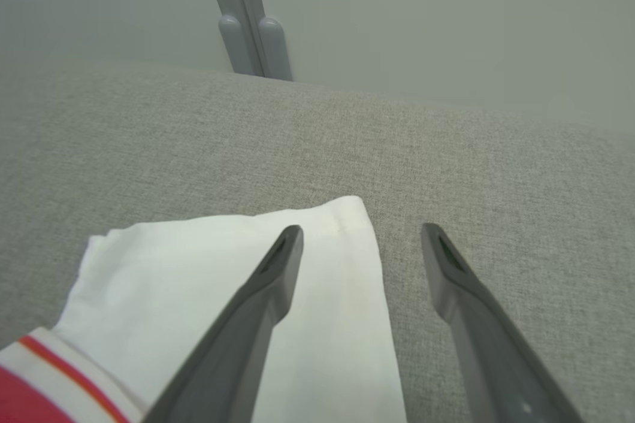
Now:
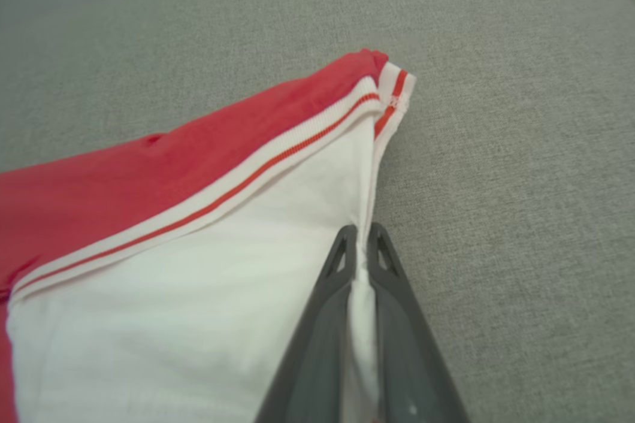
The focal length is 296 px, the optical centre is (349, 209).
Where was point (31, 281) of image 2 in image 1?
out of view
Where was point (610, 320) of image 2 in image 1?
out of view
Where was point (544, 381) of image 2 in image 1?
out of view
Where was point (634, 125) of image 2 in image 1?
out of view
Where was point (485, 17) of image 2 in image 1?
out of view
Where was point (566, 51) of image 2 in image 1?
out of view
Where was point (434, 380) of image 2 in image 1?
on the gripper
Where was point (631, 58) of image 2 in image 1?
out of view
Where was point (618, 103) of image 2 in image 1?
out of view
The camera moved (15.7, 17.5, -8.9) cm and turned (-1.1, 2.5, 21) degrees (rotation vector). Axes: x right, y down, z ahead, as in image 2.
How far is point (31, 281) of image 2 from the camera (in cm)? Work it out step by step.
In image 1: out of view, so can't triangulate
Depth by eye ~ 12.5 cm
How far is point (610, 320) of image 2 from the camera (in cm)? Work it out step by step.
In image 1: out of view, so can't triangulate
Depth by eye ~ 10.8 cm
